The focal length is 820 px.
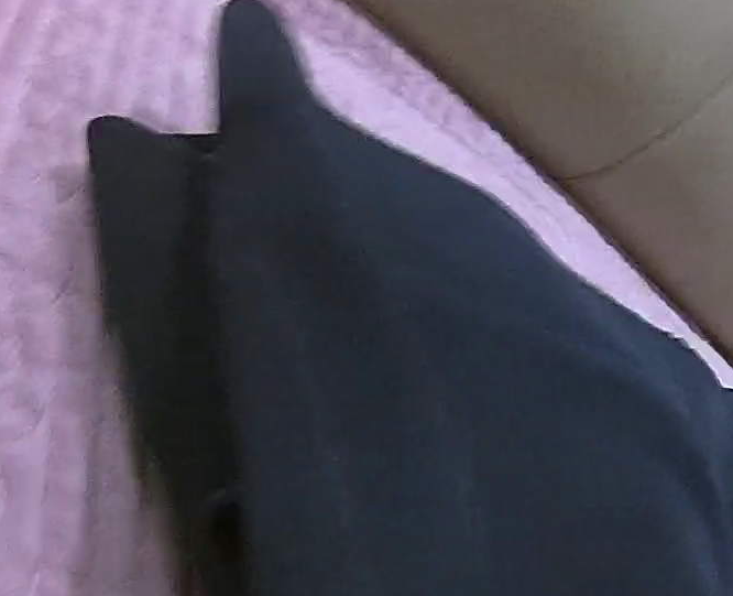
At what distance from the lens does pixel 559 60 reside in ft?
1.334

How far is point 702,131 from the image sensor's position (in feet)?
1.471

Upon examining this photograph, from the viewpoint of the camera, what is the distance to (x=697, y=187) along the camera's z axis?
473mm

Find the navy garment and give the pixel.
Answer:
(438,399)

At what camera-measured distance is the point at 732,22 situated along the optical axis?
40.9 cm

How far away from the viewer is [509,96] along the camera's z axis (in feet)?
1.355
